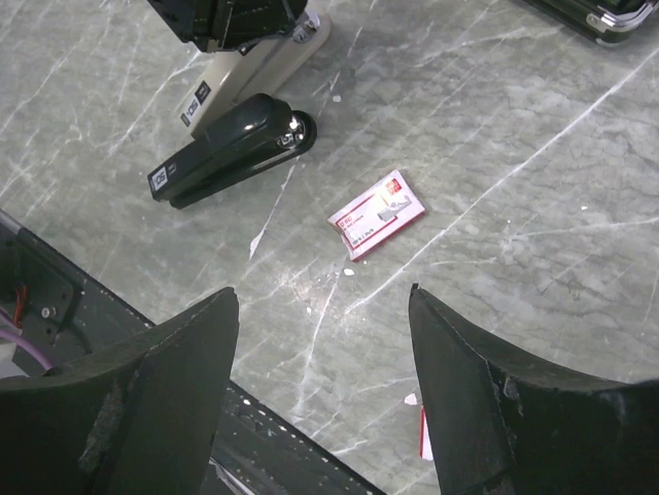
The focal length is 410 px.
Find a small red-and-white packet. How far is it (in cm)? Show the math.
Pixel: (387, 206)
Edge pixels: (343, 238), (411, 190)
Apparent size = √((411 - 343)² + (238 - 190)²) = 83 px
Actual size ≈ 6.3 cm
Depth = focal length × actual size / apparent size = 410 × 6.3 / 83 = 31.1 cm
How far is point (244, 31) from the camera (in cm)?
26.4
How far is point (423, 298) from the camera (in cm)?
12.8
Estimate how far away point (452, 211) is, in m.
0.298
